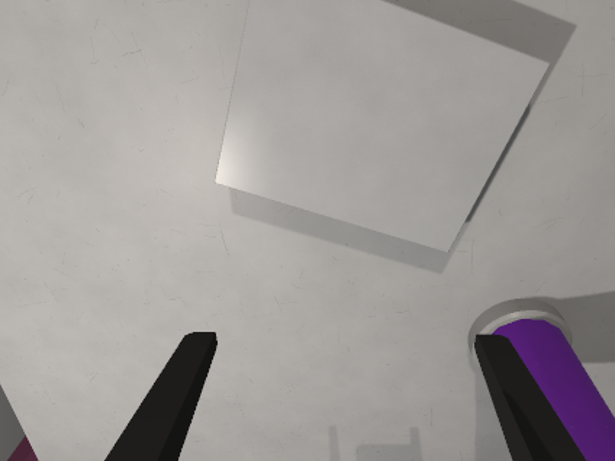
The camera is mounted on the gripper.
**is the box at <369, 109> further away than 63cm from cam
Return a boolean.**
false

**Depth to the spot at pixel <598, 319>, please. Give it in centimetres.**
~38.1cm

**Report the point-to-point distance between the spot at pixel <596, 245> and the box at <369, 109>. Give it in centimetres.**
~23.3cm

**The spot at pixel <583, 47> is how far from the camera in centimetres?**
~27.6cm

